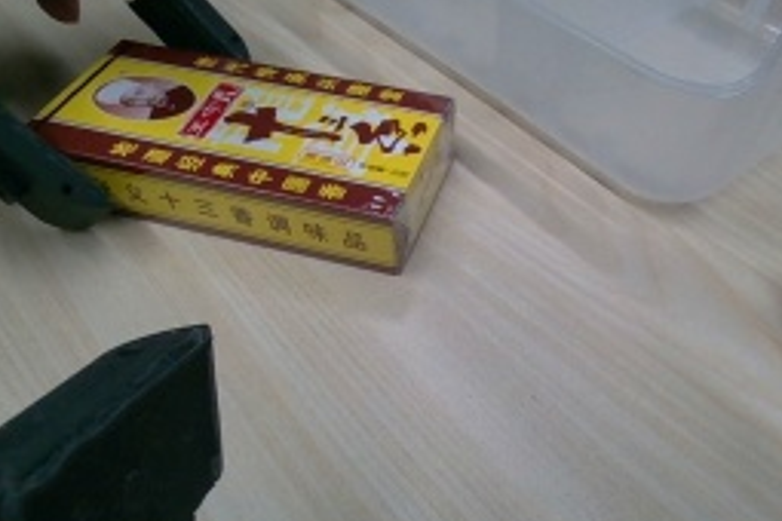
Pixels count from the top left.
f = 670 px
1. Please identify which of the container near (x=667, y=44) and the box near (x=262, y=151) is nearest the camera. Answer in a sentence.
Of the box near (x=262, y=151) and the container near (x=667, y=44), the one nearer the lens is the box.
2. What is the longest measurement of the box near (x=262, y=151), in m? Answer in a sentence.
The span of the box near (x=262, y=151) along its longest direction is 0.122 m.
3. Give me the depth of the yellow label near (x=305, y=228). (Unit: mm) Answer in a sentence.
The camera sees the yellow label near (x=305, y=228) at a depth of 190 mm.
